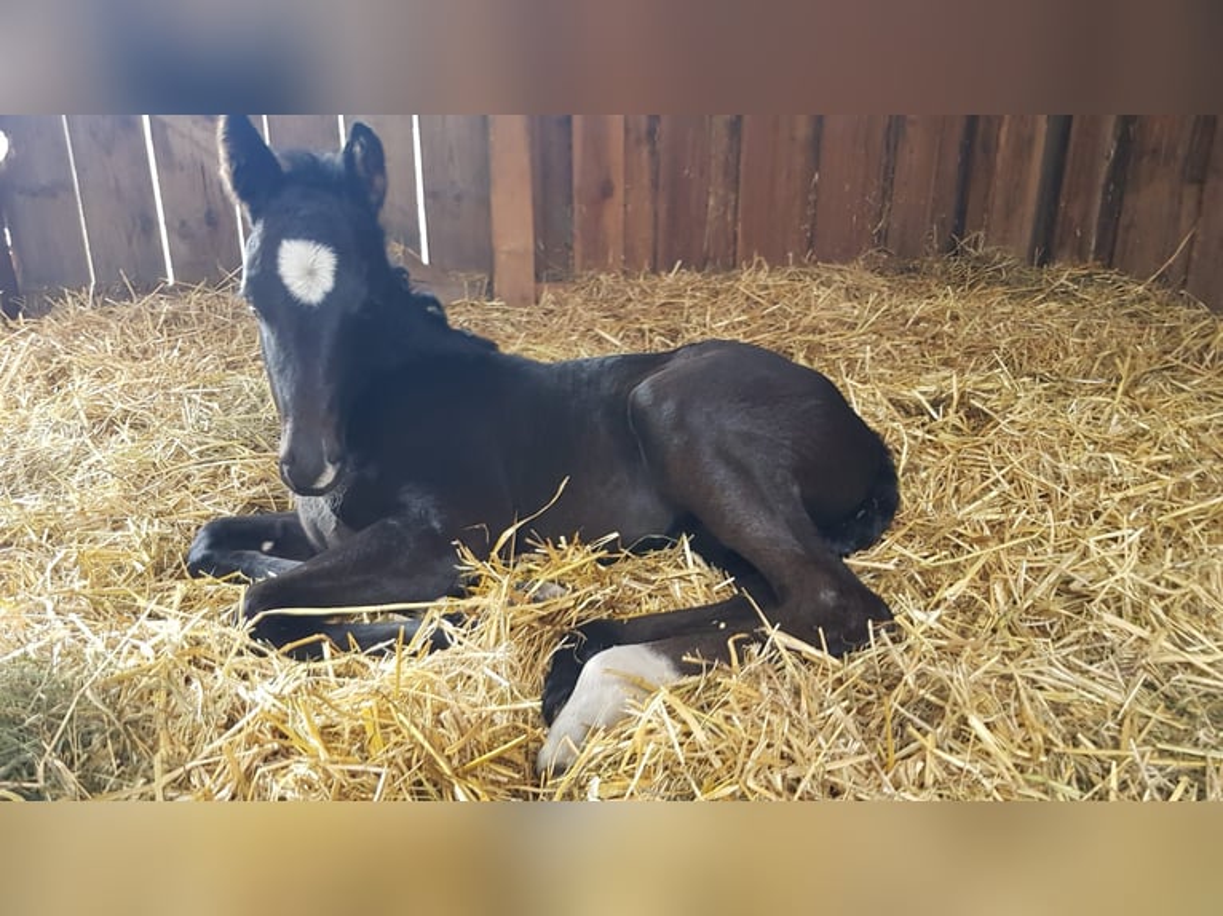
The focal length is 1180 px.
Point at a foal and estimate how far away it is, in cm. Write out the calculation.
Position in the image: (508, 452)
Edges: (264, 356), (886, 610)
Apparent size = √((886 - 264)² + (610 - 356)²) = 672 px
Physical size ≈ 100.0 cm
Depth = focal length × physical size / apparent size = 1180 × 100.0 / 672 = 175.6 cm
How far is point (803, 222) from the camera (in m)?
1.628
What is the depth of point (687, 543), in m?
1.777
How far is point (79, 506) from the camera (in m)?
1.600
